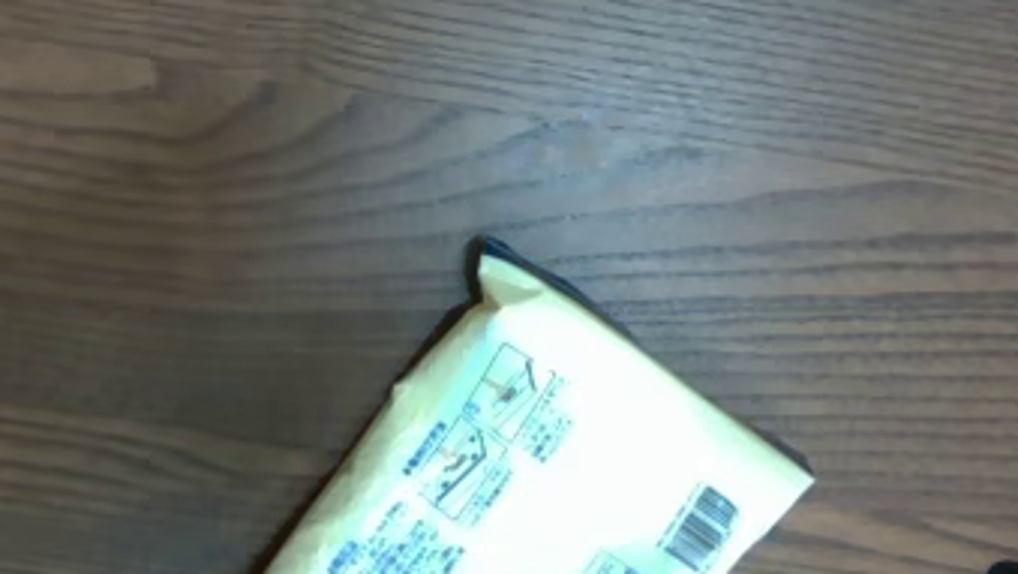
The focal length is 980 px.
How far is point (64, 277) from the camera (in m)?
0.333
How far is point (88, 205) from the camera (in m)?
0.332
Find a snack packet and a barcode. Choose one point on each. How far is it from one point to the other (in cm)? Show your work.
Snack packet: pixel (548, 503), depth ~ 31.8 cm
Barcode: pixel (710, 518), depth ~ 31.0 cm
Difference across the image ~ 5.1 cm
Depth difference = 31.8 - 31.0 = 0.8 cm
Straight-line distance = sqrt(difference across the image**2 + depth difference**2) = sqrt(5.1**2 + 0.8**2) = 5.2 cm
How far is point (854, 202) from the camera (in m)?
0.346
